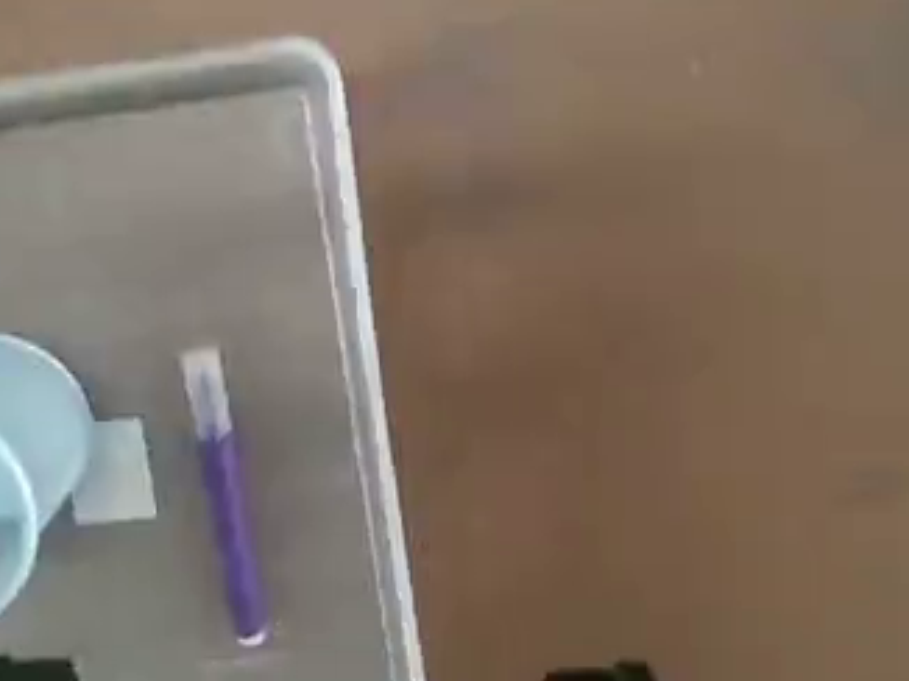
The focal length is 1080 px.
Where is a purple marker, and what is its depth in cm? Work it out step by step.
Location: (202, 367)
Opposite edges: (198, 347), (254, 646)
Size in the image = √((254 - 198)² + (646 - 347)²) = 304 px
Actual size ≈ 13.7 cm
Depth = focal length · actual size / size in the image = 1080 · 13.7 / 304 = 48.7 cm
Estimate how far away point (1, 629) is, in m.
0.479
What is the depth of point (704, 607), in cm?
48.8
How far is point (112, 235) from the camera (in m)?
0.439
